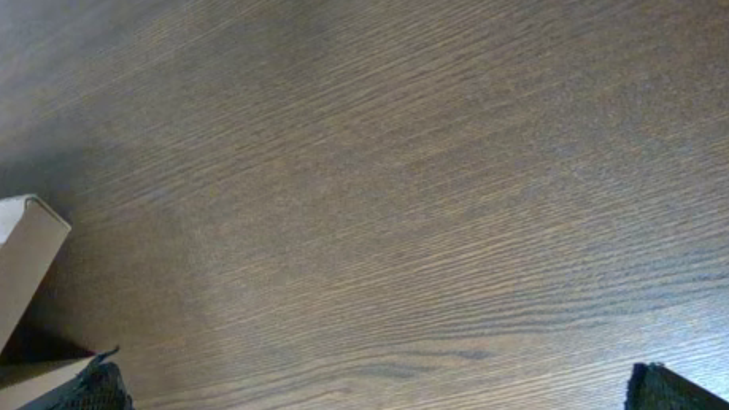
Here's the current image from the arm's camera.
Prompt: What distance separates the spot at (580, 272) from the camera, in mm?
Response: ~314 millimetres

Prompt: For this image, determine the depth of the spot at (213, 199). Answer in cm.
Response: ~39 centimetres

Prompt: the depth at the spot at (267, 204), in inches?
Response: ~15 inches

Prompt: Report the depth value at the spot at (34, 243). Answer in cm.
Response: ~39 centimetres

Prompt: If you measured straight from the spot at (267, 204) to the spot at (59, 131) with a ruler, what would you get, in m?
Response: ~0.20 metres

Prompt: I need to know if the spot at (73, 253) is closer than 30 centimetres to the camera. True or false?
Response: False

